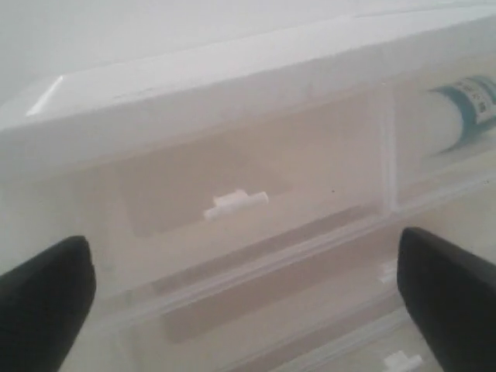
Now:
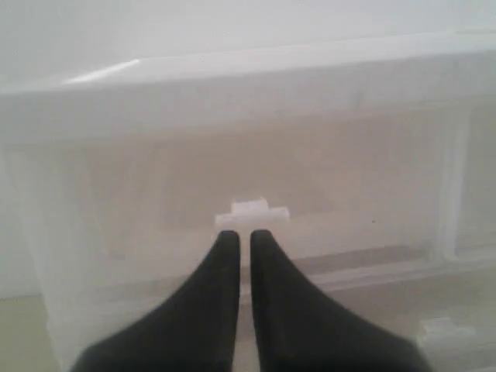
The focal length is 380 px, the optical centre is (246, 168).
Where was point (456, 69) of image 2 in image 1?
[380, 55]
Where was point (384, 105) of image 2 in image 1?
[330, 93]
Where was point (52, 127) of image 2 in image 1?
[38, 158]
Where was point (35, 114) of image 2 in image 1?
[19, 148]
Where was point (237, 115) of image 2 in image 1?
[211, 119]
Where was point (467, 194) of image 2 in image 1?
[398, 156]
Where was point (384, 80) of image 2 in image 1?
[327, 72]
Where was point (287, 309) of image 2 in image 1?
on the gripper
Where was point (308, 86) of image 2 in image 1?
[268, 85]
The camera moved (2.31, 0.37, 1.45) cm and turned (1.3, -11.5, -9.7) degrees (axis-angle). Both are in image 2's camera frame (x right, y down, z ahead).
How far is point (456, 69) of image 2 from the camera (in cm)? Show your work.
Same point in image 1: (380, 55)
Lens distortion: small
Corrected for the turn = (380, 55) rotated by (-1.3, 11.5, 9.7) degrees = (491, 86)
Shift in x = 491 - 456 = 35 px
Pixels from centre = 491 - 246 = 245 px
Depth = (focal length * move right - pixels from centre * move ahead) / shift = (380 * 2.31 - 245 * 1.45) / 35 = (877.8 - 355.25) / 35 = 522.55 / 35 = 14.9 cm
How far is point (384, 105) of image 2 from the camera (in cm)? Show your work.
Same point in image 1: (330, 93)
Lens distortion: small
Corrected for the turn = (330, 93) rotated by (-1.3, 11.5, 9.7) degrees = (426, 120)
Shift in x = 426 - 384 = 42 px
Pixels from centre = 426 - 246 = 180 px
Depth = (focal length * move right - pixels from centre * move ahead) / shift = (380 * 2.31 - 180 * 1.45) / 42 = (877.8 - 261) / 42 = 616.8 / 42 = 14.7 cm
